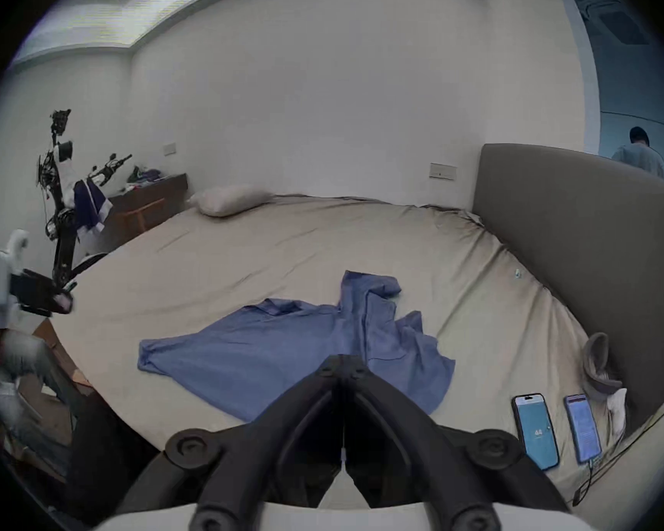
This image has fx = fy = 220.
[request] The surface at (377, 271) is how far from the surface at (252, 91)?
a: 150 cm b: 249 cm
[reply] a
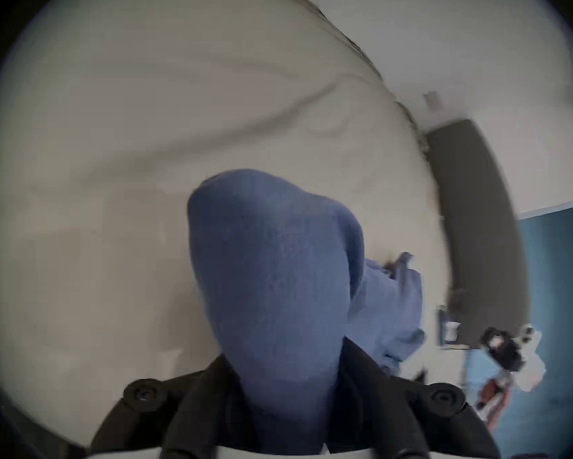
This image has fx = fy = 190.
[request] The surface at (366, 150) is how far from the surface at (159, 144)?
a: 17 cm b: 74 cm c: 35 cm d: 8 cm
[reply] c
